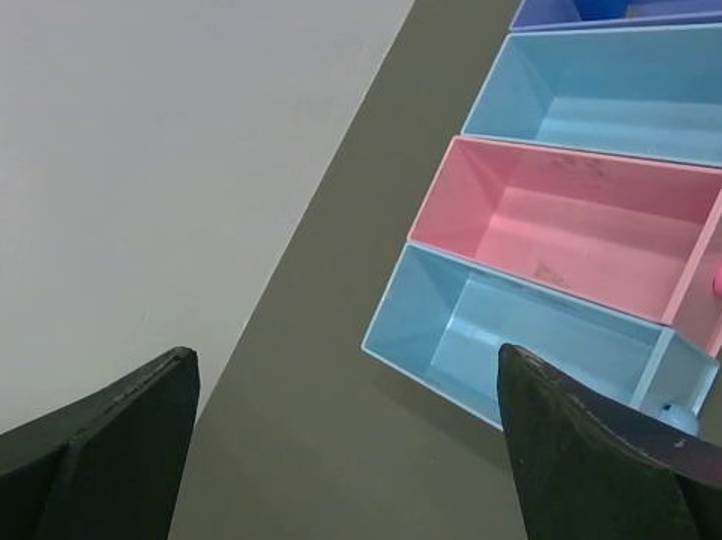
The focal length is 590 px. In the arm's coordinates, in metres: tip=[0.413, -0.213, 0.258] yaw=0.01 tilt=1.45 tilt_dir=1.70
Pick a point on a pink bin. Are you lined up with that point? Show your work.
Pink bin: at (631, 236)
Where the gripper would land if lowered vertically: (664, 492)
Gap right in the image ≈ 0.020 m, ignoring height (the point only appears left of the landing spot because of the viewpoint)
Gap up in the image ≈ 0.142 m
Image right, in the arm's axes = (cos(yaw), sin(yaw)) = (cos(0.01), sin(0.01)) = (1.000, 0.010)
Image up, in the arm's axes = (-sin(yaw), cos(yaw)) = (-0.010, 1.000)
Move = gap right × image right + gap up × image up = 0.020 × (1.000, 0.010) + 0.142 × (-0.010, 1.000) = (0.019, 0.142) m
Target = tip + move = (0.413, -0.213) + (0.019, 0.142) = (0.432, -0.071) m
Distance to move = √(0.019² + 0.142²) = 0.143 m
Lined up (within 0.02 m)? 0.143 ≥ 0.02, so no
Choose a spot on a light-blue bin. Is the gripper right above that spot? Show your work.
Light-blue bin: at (715, 96)
Where the gripper would land if lowered vertically: (664, 492)
Gap right in the image ≈ 0.086 m
Gap up in the image ≈ 0.202 m
Image right, in the arm's axes = (cos(yaw), sin(yaw)) = (cos(0.01), sin(0.01)) = (1.000, 0.010)
Image up, in the arm's axes = (-sin(yaw), cos(yaw)) = (-0.010, 1.000)
Move = gap right × image right + gap up × image up = 0.086 × (1.000, 0.010) + 0.202 × (-0.010, 1.000) = (0.084, 0.203) m
Target = tip + move = (0.413, -0.213) + (0.084, 0.203) = (0.497, -0.010) m
Distance to move = √(0.084² + 0.203²) = 0.220 m
Lined up (within 0.02 m)? 0.220 ≥ 0.02, so no
